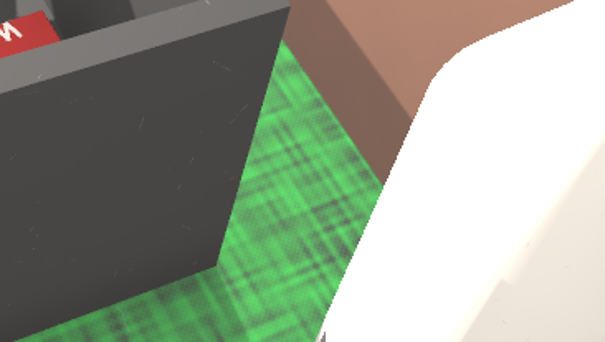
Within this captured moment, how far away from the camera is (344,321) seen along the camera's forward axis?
1.304 ft

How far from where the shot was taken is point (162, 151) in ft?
1.541

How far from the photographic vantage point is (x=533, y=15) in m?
0.962

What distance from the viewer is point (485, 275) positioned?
1.048 ft

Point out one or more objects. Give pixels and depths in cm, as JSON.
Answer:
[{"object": "bottle", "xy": [551, 227], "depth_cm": 30.8}]

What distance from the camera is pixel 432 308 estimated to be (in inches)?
13.50
